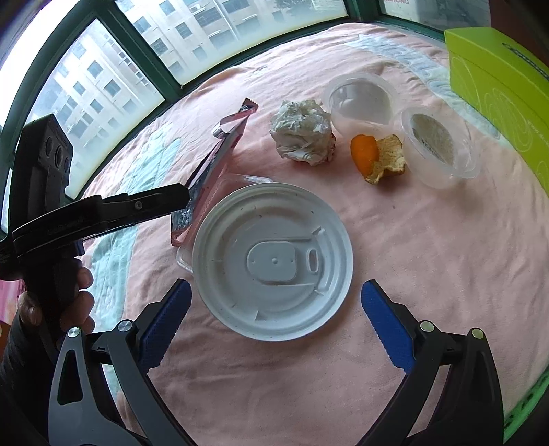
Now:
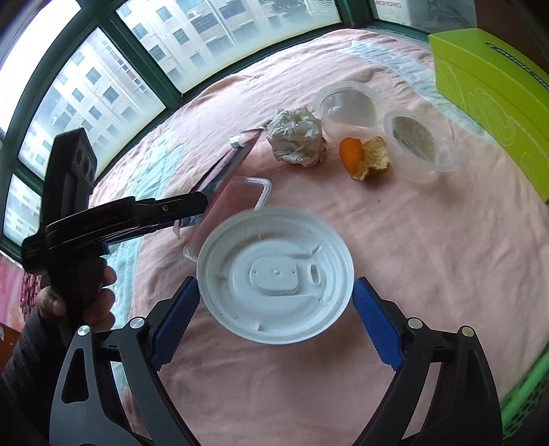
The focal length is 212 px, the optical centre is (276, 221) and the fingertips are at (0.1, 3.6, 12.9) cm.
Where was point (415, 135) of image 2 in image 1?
[433, 134]
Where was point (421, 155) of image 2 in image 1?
[440, 157]
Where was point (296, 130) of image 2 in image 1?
[303, 124]
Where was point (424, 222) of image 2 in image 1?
[441, 232]
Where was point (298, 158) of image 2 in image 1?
[305, 155]
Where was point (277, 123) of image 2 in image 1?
[282, 116]
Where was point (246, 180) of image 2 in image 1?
[246, 179]
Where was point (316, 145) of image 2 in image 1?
[325, 141]
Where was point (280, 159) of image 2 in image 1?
[285, 156]
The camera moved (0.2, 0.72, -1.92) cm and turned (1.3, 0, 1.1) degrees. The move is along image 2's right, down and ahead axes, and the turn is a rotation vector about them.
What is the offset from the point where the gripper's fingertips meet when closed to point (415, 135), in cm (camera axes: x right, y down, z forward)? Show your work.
In image 1: (433, 134)
Lens distortion: too large to triangulate
Estimated depth ≈ 13.7 cm
Right of the camera ≈ 11.5 cm
Down from the camera ≈ -7.1 cm
Offset = (right, down, depth) - fingertips = (11.5, -7.1, 13.7) - (0.1, 3.6, 12.9) = (11.4, -10.7, 0.8) cm
Between the fingers? no
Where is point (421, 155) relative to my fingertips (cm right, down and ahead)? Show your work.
In image 1: (440, 157)
Lens distortion: too large to triangulate
Estimated depth ≈ 13.6 cm
Right of the camera ≈ 11.7 cm
Down from the camera ≈ -5.3 cm
Offset = (right, down, depth) - fingertips = (11.7, -5.3, 13.6) - (0.1, 3.6, 12.9) = (11.6, -8.9, 0.7) cm
Between the fingers? no
